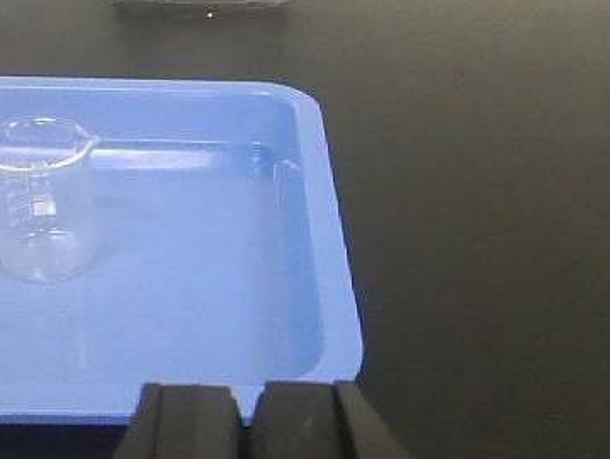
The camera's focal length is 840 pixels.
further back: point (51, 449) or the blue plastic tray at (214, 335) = the blue plastic tray at (214, 335)
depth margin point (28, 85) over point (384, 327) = 10.9 cm
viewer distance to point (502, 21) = 69.7 cm
